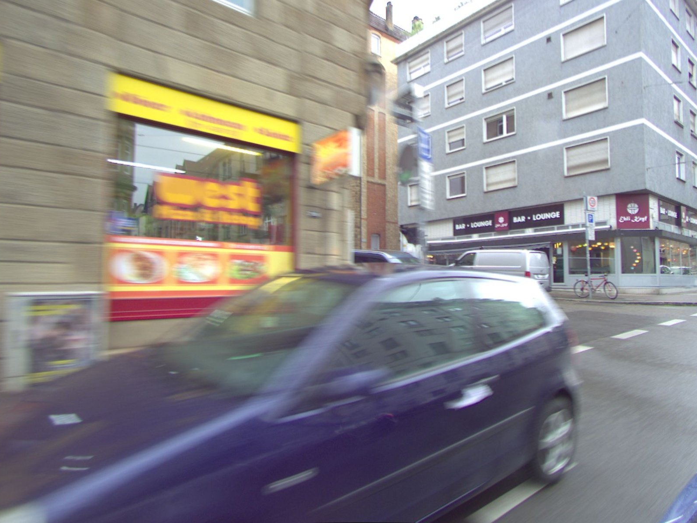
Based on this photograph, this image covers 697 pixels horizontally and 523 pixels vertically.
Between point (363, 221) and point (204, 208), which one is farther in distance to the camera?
point (363, 221)

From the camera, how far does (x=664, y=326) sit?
9.75m

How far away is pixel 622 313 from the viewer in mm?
12115

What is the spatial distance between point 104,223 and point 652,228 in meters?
20.5

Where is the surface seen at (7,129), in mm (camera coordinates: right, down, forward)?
(-3722, -1388, 4856)

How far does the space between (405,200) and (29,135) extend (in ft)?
83.2

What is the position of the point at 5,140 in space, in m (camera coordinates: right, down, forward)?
(-3.75, -1.28, 4.87)

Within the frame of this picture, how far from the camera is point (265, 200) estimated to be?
742 cm

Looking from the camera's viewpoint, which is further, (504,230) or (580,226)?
(504,230)

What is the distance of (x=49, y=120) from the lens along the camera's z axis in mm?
5122

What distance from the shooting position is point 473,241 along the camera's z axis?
24.4 m

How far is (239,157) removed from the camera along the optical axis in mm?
10305

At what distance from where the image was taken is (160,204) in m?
6.03

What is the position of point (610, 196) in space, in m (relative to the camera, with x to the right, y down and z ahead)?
(11.84, -2.80, 19.07)

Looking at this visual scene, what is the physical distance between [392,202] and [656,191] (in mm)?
19869

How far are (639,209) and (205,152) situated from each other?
721 inches

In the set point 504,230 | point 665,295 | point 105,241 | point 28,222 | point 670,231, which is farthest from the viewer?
point 504,230

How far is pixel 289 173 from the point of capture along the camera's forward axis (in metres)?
7.51

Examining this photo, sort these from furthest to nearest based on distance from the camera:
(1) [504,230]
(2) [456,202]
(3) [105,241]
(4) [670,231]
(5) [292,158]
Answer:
(2) [456,202], (1) [504,230], (4) [670,231], (5) [292,158], (3) [105,241]

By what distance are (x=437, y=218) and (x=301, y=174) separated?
20898 millimetres

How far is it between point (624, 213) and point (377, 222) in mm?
18876

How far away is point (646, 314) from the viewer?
39.6 ft

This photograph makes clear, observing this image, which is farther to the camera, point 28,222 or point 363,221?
point 363,221
